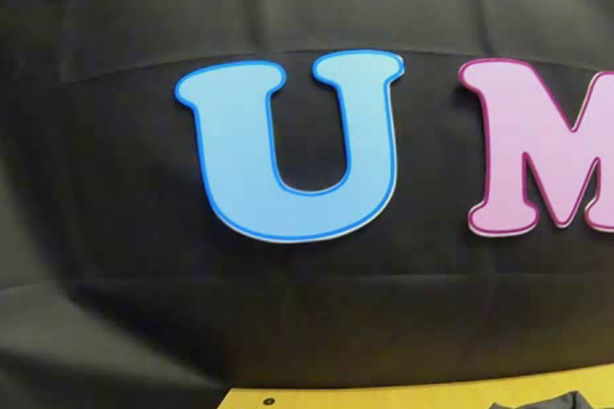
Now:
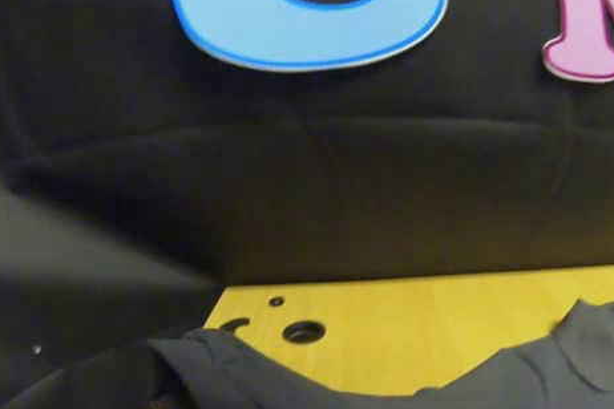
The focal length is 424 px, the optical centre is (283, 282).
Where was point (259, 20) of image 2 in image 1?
[262, 201]
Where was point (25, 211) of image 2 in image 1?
[83, 317]
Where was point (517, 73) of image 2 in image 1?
[450, 234]
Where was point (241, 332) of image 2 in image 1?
out of view
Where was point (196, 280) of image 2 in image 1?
[209, 382]
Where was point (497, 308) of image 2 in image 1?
out of view
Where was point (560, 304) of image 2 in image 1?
[484, 406]
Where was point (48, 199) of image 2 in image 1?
[101, 311]
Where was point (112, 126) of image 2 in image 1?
[156, 267]
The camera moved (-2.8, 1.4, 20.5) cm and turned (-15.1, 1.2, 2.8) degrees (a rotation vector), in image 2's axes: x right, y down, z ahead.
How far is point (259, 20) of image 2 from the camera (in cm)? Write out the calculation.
Match in image 1: (262, 201)
Lens distortion: too large to triangulate
Estimated depth ≈ 35.1 cm
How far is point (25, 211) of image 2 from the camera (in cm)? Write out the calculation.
Match in image 1: (83, 317)
Lens distortion: too large to triangulate
Estimated depth ≈ 50.2 cm
